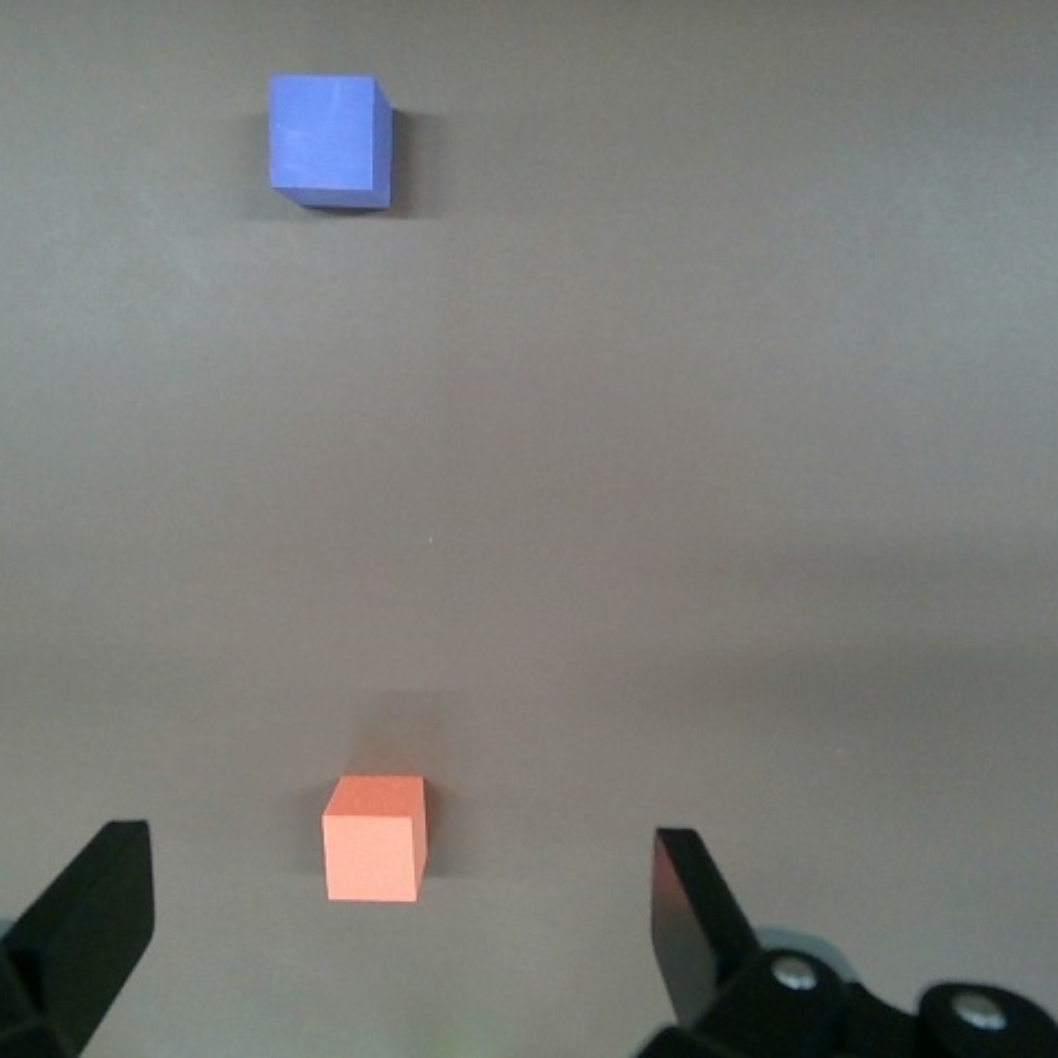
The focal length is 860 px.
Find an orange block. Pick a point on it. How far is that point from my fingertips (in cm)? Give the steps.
Where the fingertips would meet: at (410, 843), depth ≈ 16.4 cm
Orange block: at (375, 816), depth ≈ 56.6 cm
Forward = object depth − fingertip depth = 56.6 − 16.4 = 40.2 cm
Right of the fingertips ≈ -4.9 cm
Down from the fingertips ≈ 12.9 cm
Distance = √(forward² + right² + down²) = √(40.2² + (-4.9)² + 12.9²) = 42.5 cm
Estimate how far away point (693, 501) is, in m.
0.566
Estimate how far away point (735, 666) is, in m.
0.586
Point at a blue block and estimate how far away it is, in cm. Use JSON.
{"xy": [331, 122], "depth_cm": 47.6}
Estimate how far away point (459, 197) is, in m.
0.539
